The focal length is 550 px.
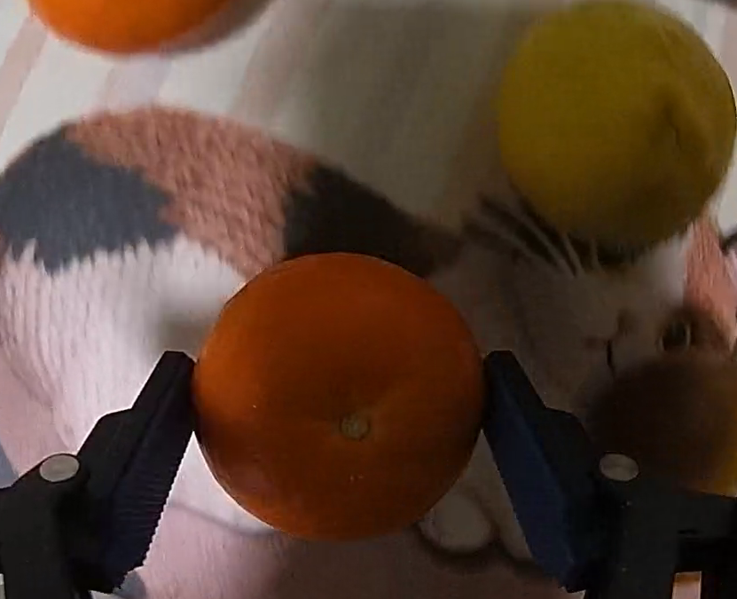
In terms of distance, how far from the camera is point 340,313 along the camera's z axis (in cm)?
9.9

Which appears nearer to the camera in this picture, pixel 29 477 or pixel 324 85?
pixel 29 477

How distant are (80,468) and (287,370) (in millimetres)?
40

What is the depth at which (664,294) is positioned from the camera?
0.515 feet

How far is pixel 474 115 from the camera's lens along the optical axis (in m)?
0.146

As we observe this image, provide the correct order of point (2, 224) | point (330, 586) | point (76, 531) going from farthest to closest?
1. point (330, 586)
2. point (2, 224)
3. point (76, 531)

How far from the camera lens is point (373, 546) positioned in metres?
0.155

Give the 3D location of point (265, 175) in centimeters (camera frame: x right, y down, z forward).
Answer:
(-2.8, -3.3, 14.2)

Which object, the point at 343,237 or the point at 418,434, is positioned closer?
the point at 418,434

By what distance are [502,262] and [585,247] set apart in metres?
0.027

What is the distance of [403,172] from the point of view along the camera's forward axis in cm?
14.5

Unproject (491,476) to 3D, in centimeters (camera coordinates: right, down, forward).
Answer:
(3.7, 5.4, 15.7)

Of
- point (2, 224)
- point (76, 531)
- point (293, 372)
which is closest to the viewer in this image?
point (76, 531)

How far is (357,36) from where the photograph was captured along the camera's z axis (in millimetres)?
140

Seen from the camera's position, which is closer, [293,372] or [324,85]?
[293,372]

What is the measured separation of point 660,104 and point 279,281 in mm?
81

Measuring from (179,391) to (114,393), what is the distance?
0.188 feet

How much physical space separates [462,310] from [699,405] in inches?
2.75

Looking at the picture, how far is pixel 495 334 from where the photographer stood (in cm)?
15.2

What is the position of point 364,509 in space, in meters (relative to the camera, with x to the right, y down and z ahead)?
(0.000, 0.041, 0.101)

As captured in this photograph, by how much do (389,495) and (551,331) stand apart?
0.077m

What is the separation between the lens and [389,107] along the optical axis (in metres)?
0.143

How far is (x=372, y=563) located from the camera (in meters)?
0.156
